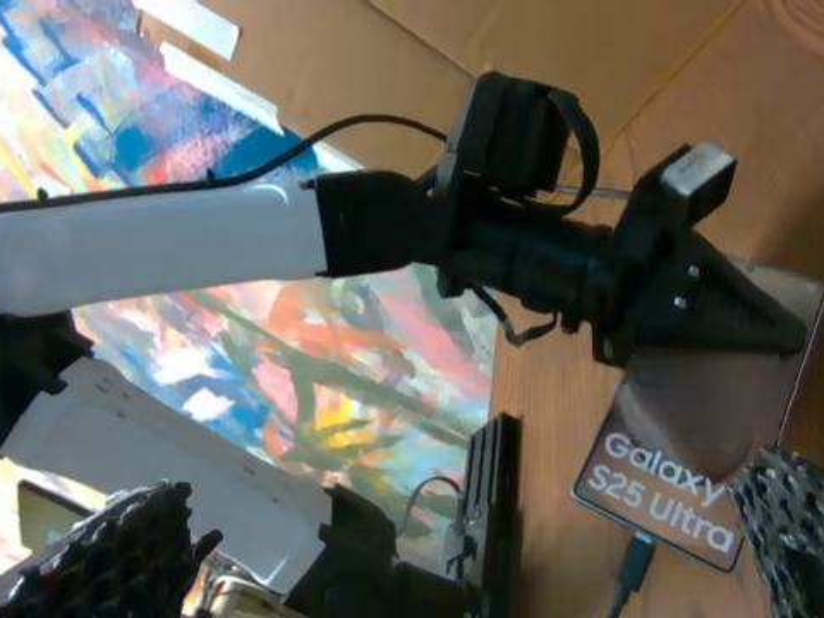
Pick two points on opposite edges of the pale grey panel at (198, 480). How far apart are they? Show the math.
Actual size ≈ 18.9 cm
Edge pixels: (37, 400), (319, 541)
Size in the image = sqrt((319 - 37)^2 + (541 - 400)^2) = 315 px
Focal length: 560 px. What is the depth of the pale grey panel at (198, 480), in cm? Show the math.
Distance from the camera = focal length * actual size / size in the image = 560 * 18.9 / 315 = 33.6 cm
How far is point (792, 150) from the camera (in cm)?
41.5
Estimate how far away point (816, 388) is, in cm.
30.2
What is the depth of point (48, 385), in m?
0.31
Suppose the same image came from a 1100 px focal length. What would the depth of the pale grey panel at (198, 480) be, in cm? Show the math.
Distance from the camera = focal length * actual size / size in the image = 1100 * 18.9 / 315 = 66.0 cm
